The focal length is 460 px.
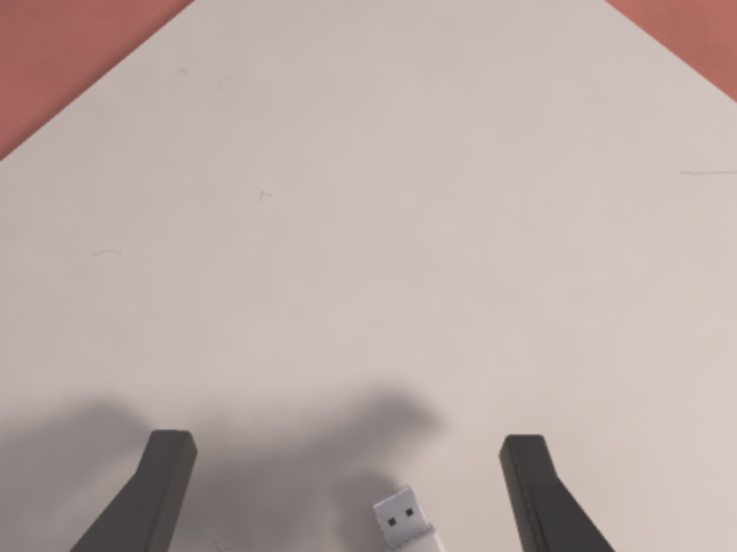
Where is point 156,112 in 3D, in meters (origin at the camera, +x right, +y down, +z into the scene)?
(-0.068, -0.053, 0.148)

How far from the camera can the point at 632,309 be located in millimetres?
152

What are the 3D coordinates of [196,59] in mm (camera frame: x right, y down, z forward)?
(-57, -72, 153)

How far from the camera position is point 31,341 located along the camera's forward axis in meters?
0.129

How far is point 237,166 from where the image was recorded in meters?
0.147

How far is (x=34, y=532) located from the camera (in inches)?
4.71

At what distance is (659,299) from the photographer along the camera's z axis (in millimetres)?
154

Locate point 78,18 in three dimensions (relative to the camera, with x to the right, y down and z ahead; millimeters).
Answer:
(-98, -87, 154)

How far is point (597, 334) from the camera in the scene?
14.9 cm

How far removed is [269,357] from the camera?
13.6 cm

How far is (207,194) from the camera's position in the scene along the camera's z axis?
14.4cm

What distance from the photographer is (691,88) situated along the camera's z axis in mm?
173
